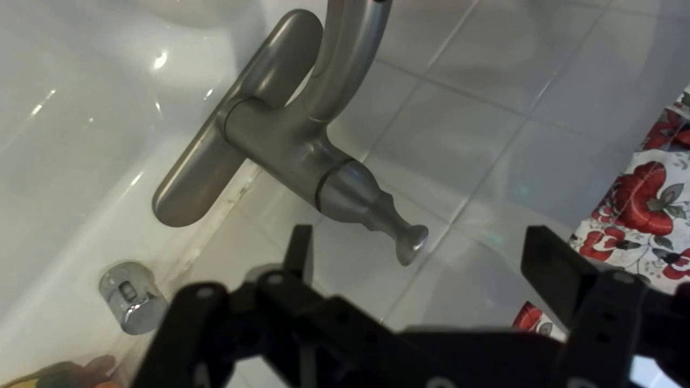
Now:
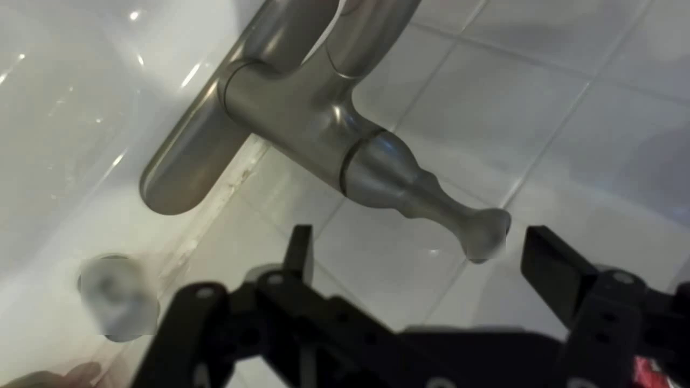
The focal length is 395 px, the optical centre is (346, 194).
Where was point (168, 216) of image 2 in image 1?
[176, 228]
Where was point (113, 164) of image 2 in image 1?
[131, 184]
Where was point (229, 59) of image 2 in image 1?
[230, 95]
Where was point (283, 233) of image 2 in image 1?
[275, 242]
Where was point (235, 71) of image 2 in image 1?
[234, 107]
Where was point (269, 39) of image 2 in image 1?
[262, 79]
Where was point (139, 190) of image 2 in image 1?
[152, 206]
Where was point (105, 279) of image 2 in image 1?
[121, 283]
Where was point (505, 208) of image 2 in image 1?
[455, 222]
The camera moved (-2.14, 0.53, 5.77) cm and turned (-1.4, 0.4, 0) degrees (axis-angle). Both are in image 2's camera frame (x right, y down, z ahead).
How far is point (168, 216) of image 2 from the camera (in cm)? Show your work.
Same point in image 1: (176, 228)
Lens distortion: small
Corrected for the turn = (176, 228) rotated by (1.4, -0.4, 0) degrees = (173, 218)
Shift in x = 173 − 168 = 5 px, too small to triangulate
Depth by eye ≈ 36.8 cm
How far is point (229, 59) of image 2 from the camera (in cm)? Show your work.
Same point in image 1: (230, 95)
Lens distortion: small
Corrected for the turn = (230, 95) rotated by (1.4, -0.4, 0) degrees = (226, 84)
Shift in y = 84 − 59 = 25 px
Pixels from centre = 84 − 194 = -110 px
Depth = (focal length × move down − pixels from centre × move ahead) / shift = (395 × 0.53 − (-110) × 5.77) / 25 = (209.35 − (-634.7)) / 25 = 844.05 / 25 = 33.8 cm
